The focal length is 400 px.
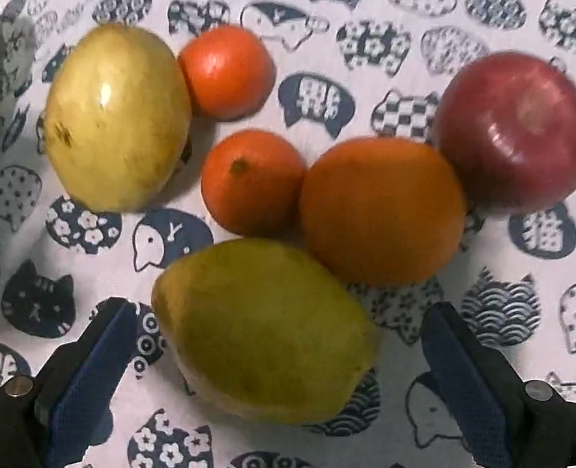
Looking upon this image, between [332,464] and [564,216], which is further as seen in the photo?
[564,216]

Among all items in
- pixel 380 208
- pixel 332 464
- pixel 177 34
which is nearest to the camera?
pixel 380 208

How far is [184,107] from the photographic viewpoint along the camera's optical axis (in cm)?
15.2

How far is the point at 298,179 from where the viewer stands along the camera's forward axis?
15.2 cm

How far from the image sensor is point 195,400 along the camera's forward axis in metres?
0.159

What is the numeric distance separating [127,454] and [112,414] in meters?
0.020

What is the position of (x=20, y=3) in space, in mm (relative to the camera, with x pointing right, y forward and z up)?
(-244, 261, 204)

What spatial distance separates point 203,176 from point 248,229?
28mm

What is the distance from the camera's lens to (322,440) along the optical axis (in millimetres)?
149

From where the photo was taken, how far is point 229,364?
0.115 metres

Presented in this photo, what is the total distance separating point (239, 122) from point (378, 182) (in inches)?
3.72

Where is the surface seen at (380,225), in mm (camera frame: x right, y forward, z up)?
(29, 124, 3)

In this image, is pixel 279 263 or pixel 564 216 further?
pixel 564 216

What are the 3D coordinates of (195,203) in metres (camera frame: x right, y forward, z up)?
(-0.043, 0.184, 0.014)

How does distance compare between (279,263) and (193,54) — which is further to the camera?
(193,54)

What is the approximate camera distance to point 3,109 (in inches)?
8.91

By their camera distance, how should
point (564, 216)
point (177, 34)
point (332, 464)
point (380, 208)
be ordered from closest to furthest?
point (380, 208) < point (332, 464) < point (564, 216) < point (177, 34)

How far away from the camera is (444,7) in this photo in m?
0.193

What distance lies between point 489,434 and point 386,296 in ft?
0.331

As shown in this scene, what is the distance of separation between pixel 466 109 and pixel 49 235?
0.194 metres

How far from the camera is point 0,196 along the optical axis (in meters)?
0.180

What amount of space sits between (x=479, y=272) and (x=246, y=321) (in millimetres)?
111

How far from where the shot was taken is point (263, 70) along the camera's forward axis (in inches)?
6.86
